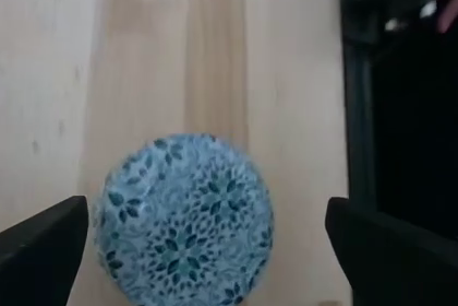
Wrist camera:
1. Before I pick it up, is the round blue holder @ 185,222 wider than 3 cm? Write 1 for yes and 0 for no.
1
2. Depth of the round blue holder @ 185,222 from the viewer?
Close to 0.109 m.
